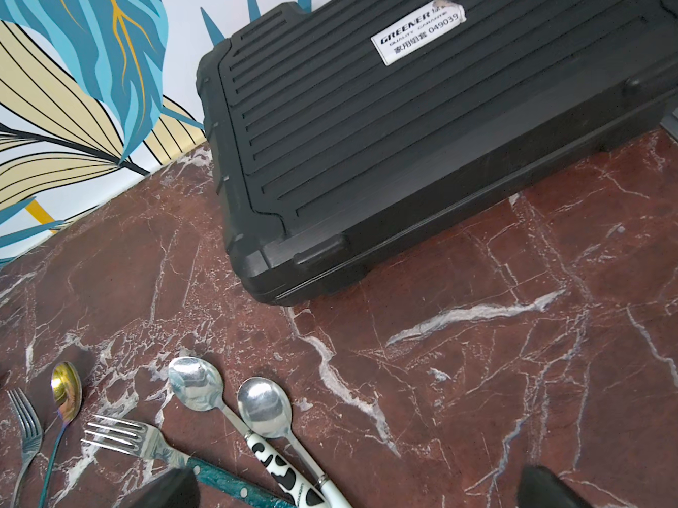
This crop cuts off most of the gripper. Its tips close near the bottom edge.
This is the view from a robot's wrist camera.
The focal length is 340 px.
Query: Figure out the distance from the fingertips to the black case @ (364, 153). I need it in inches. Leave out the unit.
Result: 7.9
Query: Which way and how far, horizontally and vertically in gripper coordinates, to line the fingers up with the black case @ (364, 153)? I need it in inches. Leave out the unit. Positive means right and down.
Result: (0.2, -2.4)
